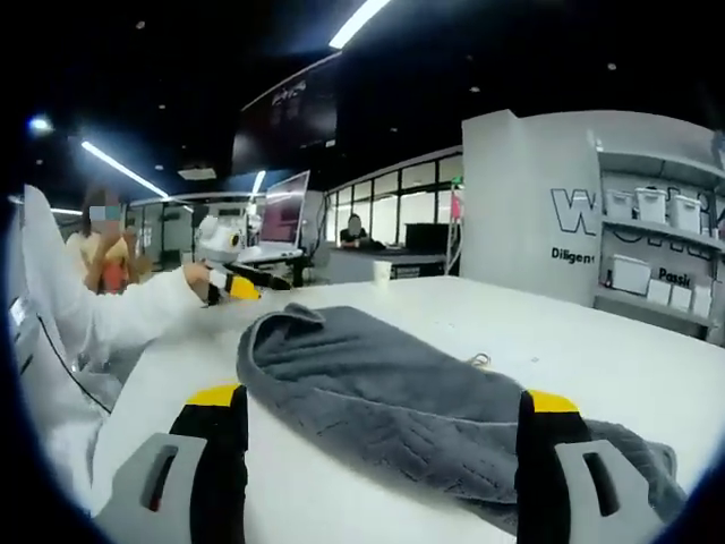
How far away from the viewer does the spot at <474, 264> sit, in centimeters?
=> Around 273.5 cm
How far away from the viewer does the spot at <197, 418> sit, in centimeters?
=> Around 6.4 cm
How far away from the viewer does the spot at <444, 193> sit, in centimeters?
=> Around 373.3 cm
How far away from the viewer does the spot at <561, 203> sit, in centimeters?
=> Around 182.1 cm
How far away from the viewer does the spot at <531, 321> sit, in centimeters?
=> Around 51.4 cm
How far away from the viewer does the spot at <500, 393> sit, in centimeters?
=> Around 24.2 cm
